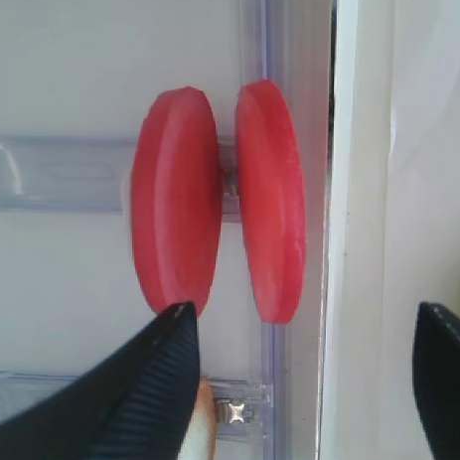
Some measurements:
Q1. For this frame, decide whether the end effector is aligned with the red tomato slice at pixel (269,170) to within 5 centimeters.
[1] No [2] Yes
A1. 2

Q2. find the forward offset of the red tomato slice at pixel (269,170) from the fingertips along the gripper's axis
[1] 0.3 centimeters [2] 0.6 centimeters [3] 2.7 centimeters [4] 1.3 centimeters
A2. 3

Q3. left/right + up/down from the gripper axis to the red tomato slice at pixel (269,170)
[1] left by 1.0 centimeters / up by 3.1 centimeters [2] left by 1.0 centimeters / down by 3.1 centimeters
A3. 1

